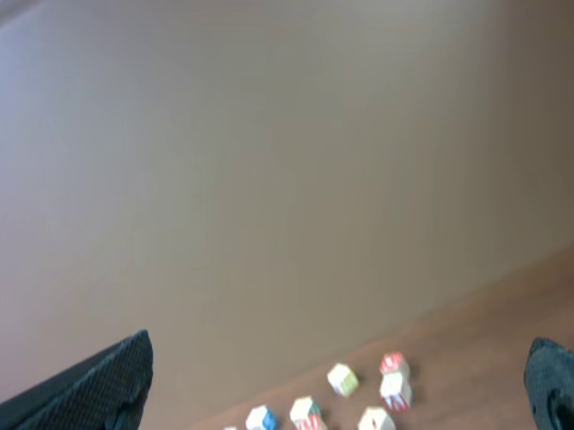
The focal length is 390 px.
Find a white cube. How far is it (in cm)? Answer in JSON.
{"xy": [341, 378], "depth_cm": 59.3}
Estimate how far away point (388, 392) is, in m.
0.51
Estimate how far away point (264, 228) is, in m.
0.65
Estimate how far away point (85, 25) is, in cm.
58.4
